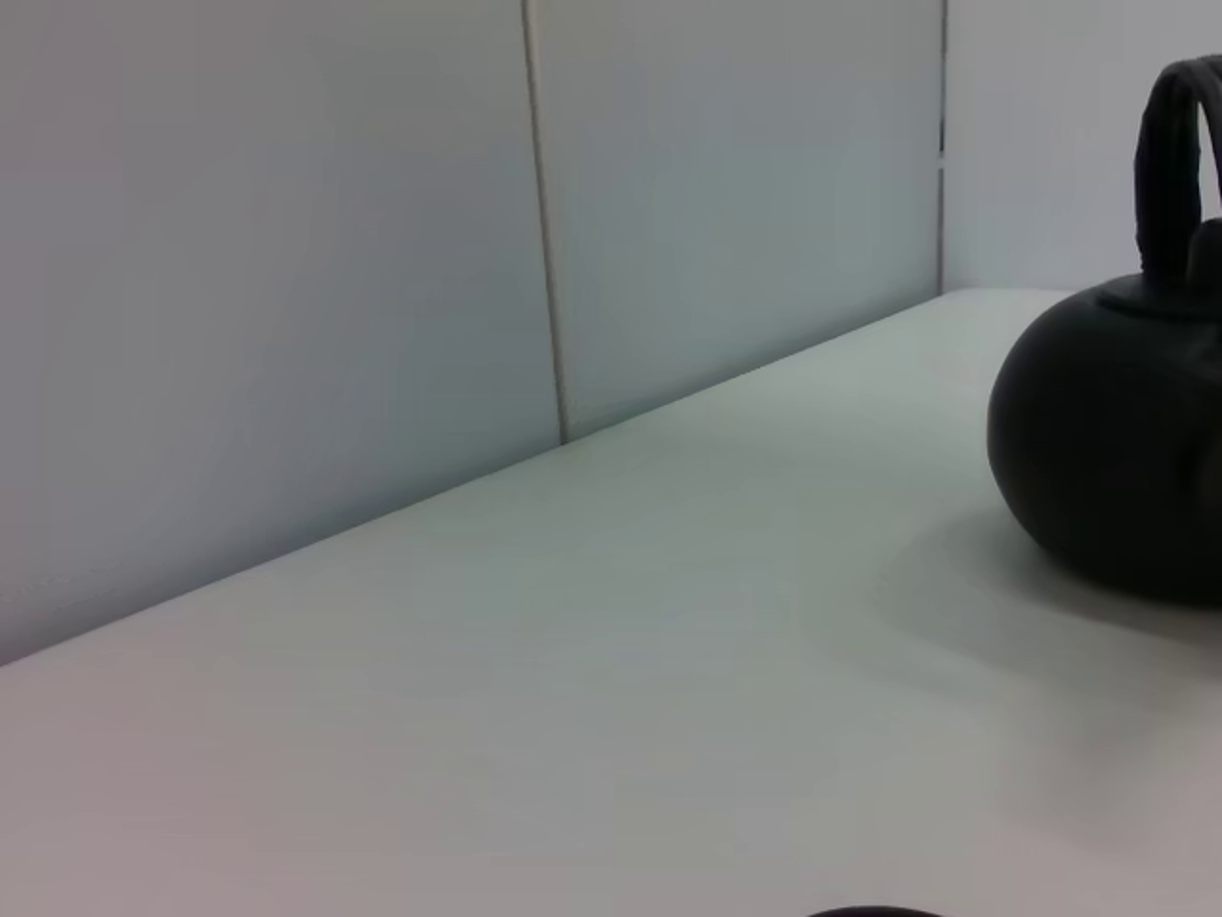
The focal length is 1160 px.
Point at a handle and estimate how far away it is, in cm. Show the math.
Position in the image: (1169, 151)
Edges: (1178, 63), (1178, 283)
Size in pixels = 283 - 63 = 220 px
Actual size ≈ 6.6 cm
Distance from the camera = focal length * actual size / size in pixels = 1160 * 6.6 / 220 = 34.8 cm
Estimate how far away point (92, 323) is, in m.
0.392
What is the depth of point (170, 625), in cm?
40.1
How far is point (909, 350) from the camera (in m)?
0.684
